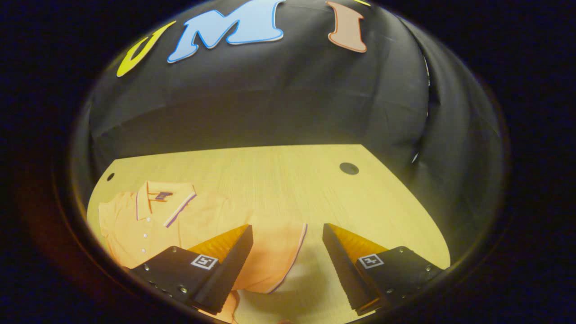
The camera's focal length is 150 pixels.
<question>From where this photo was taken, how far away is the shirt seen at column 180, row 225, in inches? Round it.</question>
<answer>7 in</answer>
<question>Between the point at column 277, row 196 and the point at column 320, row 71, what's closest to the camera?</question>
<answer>The point at column 277, row 196</answer>
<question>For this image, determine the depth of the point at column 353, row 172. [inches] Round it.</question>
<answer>13 in</answer>
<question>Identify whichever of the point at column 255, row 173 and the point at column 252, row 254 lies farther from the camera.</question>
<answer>The point at column 255, row 173</answer>
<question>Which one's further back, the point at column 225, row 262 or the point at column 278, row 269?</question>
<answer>The point at column 278, row 269</answer>
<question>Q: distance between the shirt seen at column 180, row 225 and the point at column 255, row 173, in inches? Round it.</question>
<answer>8 in</answer>
